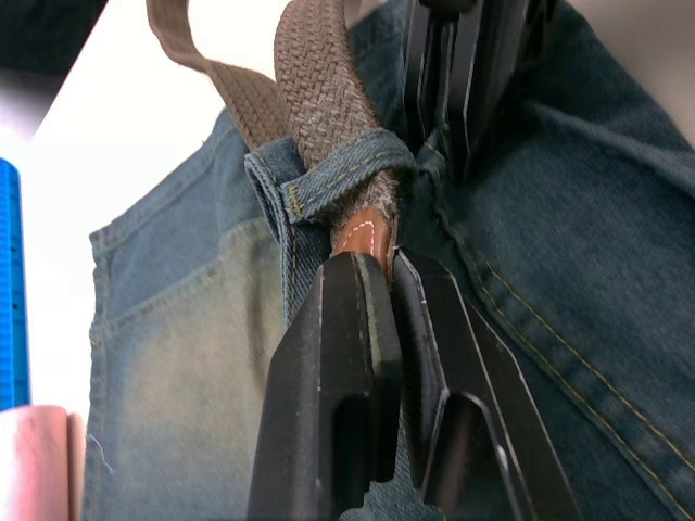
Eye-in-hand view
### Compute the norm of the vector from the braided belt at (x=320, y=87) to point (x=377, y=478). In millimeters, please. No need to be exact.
roughly 105mm

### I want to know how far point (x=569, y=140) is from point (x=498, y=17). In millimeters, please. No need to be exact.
Around 44mm, point to point.

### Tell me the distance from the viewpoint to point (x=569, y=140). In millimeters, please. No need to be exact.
Roughly 134mm.

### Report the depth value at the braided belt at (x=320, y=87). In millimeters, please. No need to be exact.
It's 127mm away.

